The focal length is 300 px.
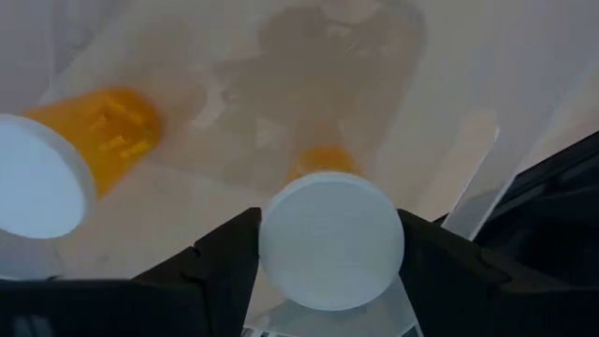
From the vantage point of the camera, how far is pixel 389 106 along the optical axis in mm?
170

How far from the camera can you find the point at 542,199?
0.19 metres

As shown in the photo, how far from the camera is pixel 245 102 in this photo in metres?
0.17

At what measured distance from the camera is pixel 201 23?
148 mm

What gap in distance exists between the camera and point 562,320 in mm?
44

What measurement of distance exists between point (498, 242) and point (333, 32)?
0.17 meters

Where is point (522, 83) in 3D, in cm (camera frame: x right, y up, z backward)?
(12.3, 4.9, -16.6)

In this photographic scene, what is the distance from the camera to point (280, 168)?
18.4 cm

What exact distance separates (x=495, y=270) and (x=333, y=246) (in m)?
0.04

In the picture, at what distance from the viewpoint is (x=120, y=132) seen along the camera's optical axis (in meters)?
0.14

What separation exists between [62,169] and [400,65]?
15.7 cm

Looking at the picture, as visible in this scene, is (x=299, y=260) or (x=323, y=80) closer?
(x=299, y=260)

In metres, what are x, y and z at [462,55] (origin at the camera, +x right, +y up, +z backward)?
(0.085, 0.061, -0.159)

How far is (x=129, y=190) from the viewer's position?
0.19 m

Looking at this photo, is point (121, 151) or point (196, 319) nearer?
point (196, 319)

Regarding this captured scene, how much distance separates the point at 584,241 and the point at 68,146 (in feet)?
0.96

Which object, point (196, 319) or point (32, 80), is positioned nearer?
point (196, 319)
